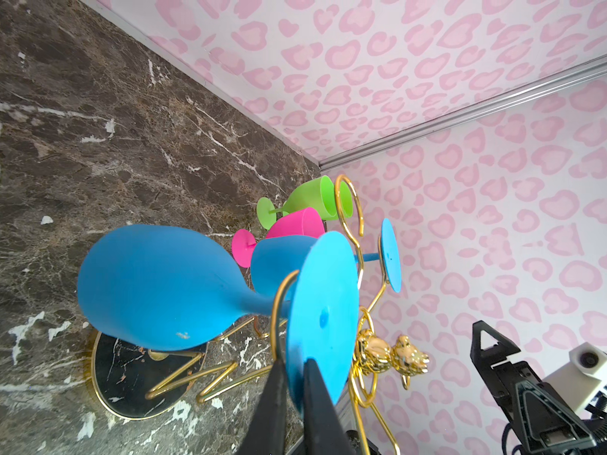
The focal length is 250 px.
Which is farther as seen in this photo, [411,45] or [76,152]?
[411,45]

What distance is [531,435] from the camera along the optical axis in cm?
30.5

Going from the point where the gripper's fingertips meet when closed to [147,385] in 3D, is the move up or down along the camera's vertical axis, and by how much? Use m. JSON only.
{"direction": "down", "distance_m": 0.131}

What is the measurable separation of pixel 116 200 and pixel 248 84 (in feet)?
1.249

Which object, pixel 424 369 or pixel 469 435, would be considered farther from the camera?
pixel 469 435

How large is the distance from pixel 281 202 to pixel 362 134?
375 millimetres

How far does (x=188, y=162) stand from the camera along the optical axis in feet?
1.441

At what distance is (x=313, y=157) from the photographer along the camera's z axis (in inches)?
37.43

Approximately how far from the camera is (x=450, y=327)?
2.547 feet

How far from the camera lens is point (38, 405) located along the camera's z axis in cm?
23.6

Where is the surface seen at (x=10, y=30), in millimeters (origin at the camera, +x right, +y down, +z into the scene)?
(-321, -203, 264)

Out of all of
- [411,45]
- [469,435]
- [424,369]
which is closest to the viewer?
[424,369]

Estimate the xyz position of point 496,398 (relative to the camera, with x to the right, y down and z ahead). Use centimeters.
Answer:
(27.4, 22.8, 37.6)

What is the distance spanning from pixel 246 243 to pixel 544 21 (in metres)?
0.731

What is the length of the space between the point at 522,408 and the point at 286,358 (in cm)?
37.6

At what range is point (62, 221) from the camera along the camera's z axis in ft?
0.906

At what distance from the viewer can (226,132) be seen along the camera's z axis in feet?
1.761

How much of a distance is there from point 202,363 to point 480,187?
0.831m

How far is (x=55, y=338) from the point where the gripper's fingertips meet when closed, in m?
0.307

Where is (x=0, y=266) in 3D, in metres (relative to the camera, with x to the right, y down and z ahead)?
(-0.290, 0.035, 0.230)

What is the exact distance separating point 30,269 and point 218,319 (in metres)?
0.258

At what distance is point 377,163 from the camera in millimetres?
918

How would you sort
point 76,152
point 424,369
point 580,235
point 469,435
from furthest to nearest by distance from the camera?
point 469,435
point 580,235
point 76,152
point 424,369

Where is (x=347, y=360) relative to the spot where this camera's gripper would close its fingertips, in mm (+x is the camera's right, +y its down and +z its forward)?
(28, 13, 39)

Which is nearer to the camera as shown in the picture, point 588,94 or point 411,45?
point 411,45

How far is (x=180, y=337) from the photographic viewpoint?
0.138 m

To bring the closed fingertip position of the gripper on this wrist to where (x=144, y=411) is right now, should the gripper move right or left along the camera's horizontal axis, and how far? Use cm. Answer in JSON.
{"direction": "left", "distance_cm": 18.7}
